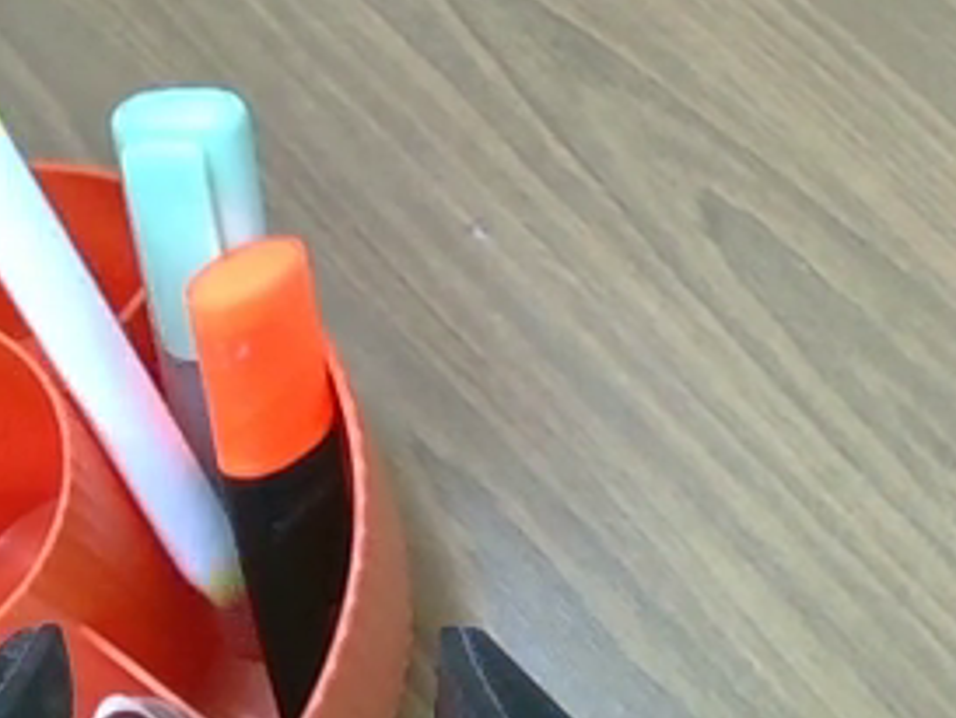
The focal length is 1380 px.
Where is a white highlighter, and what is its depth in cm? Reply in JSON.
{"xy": [50, 316], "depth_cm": 21.4}
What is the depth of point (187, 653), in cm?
26.5
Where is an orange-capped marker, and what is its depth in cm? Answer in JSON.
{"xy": [260, 351], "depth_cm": 21.9}
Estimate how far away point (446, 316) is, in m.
0.34
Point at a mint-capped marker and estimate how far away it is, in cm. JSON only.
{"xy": [190, 194], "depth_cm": 22.4}
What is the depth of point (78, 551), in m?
0.22
